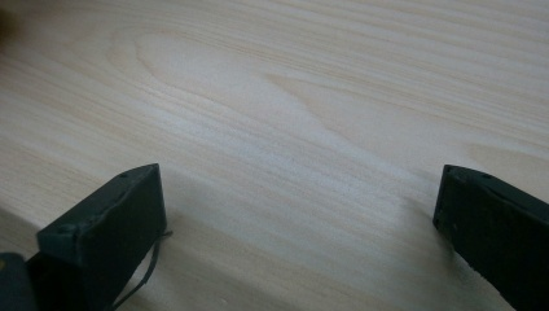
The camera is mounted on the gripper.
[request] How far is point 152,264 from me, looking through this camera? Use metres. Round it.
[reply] 0.09
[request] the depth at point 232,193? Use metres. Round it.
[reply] 0.10
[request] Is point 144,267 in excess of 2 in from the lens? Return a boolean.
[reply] True
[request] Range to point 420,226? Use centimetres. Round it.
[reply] 10
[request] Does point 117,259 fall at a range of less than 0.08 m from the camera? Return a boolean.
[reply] True
